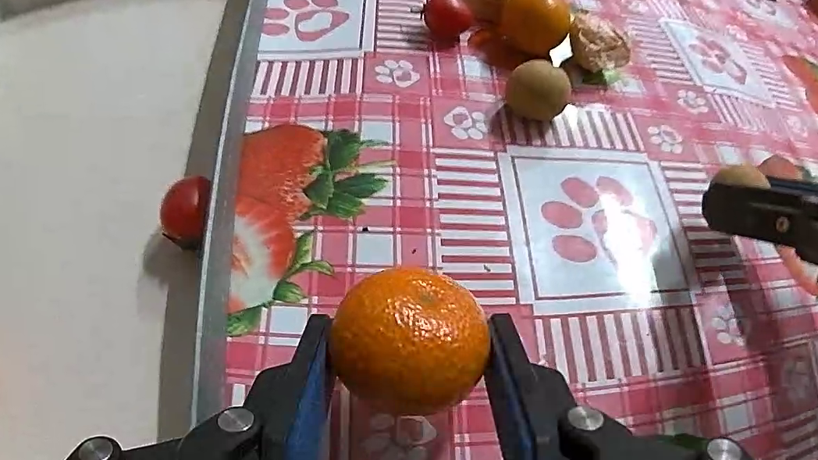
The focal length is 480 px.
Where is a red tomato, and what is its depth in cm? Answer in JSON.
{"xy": [183, 208], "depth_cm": 13.8}
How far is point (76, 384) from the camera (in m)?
0.120
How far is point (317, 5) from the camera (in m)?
0.238
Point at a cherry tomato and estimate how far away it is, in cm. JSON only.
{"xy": [448, 15], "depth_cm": 21.4}
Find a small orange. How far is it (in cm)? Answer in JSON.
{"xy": [409, 339], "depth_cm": 9.7}
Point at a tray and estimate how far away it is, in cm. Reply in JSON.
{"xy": [92, 82], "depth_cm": 19.4}
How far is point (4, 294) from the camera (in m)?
0.132
